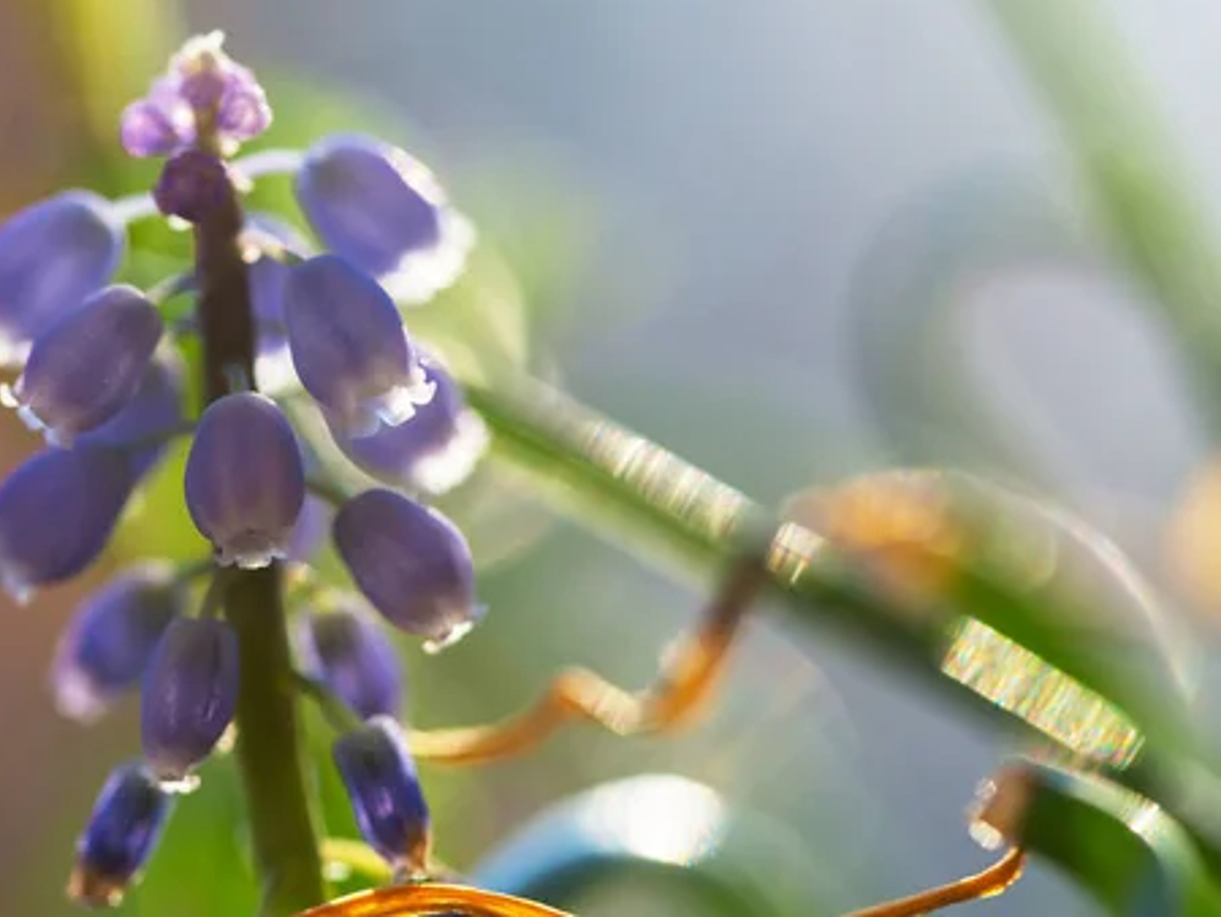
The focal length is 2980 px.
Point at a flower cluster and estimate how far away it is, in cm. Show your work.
Pixel: (234, 443)
Edge pixels: (120, 891), (218, 36)
Apparent size = √((218 − 120)² + (891 − 36)²) = 861 px
Actual size ≈ 2.7 cm
Distance = focal length × actual size / apparent size = 2980 × 2.7 / 861 = 9.3 cm
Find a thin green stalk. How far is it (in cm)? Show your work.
Pixel: (256, 614)
Edge pixels: (218, 212), (288, 912)
Apparent size = √((288 − 218)² + (912 − 212)²) = 703 px
Actual size ≈ 2.2 cm
Distance = focal length × actual size / apparent size = 2980 × 2.2 / 703 = 9.3 cm
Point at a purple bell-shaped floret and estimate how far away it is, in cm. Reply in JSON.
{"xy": [351, 345], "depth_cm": 9.1}
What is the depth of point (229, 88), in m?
0.093
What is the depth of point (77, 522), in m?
0.096
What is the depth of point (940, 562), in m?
0.137
